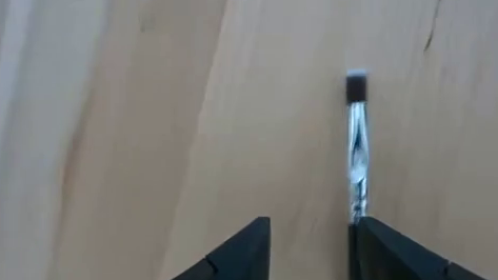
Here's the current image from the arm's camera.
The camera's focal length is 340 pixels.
what's the forward distance to the brush seen at (356,140) from the fingertips along the gripper's pointing direction 2.0 cm
In the camera on the hand, the brush seen at (356,140) is how much up or down from the gripper center line? 2.6 cm up
Which side of the fingers is the brush seen at (356,140) on, and how far over? 1.7 cm to the right
